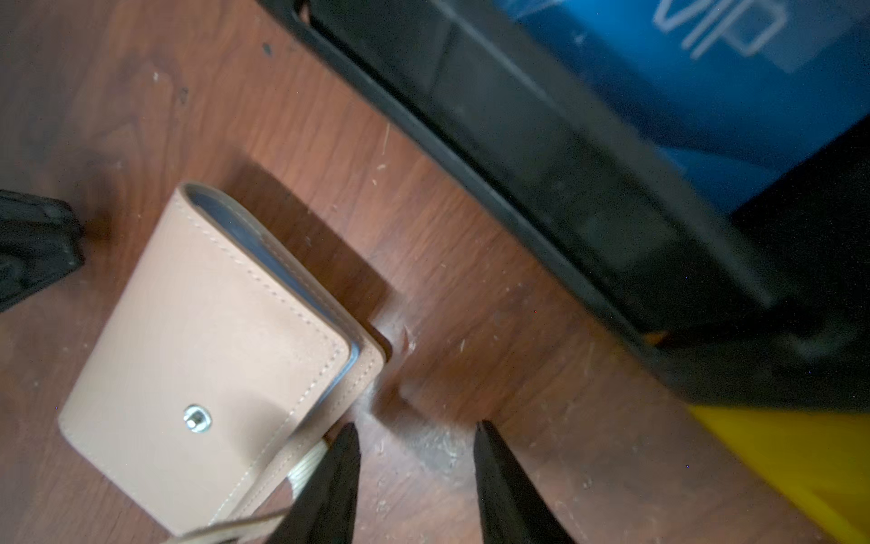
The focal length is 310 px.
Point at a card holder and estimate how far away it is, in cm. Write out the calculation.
Location: (231, 363)
Edge pixels: (122, 295), (302, 456)
Span in the image = sqrt((302 - 122)^2 + (456 - 295)^2) = 241 px
True span ≈ 7.7 cm
Depth = focal length * true span / span in the image = 310 * 7.7 / 241 = 9.9 cm
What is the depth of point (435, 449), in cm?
10.5
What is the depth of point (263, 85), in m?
0.096
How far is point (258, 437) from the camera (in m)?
0.097
